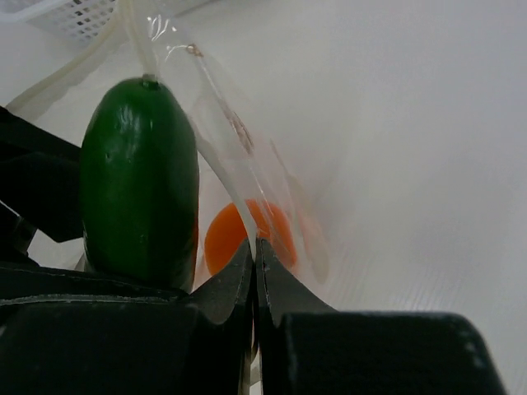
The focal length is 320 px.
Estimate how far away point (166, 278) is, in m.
0.111
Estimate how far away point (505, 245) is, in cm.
27.0
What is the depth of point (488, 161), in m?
0.289
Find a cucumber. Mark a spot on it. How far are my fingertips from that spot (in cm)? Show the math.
Where the fingertips would meet: at (255, 244), depth ≈ 14.9 cm
Cucumber: at (140, 170), depth ≈ 8.9 cm
Forward = object depth - fingertip depth = 8.9 - 14.9 = -6.0 cm
Right of the fingertips ≈ -3.0 cm
Down from the fingertips ≈ -2.8 cm
Straight-line distance = √(forward² + right² + down²) = √((-6.0)² + (-3.0)² + (-2.8)²) = 7.3 cm
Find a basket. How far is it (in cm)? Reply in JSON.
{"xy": [74, 20], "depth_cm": 36.2}
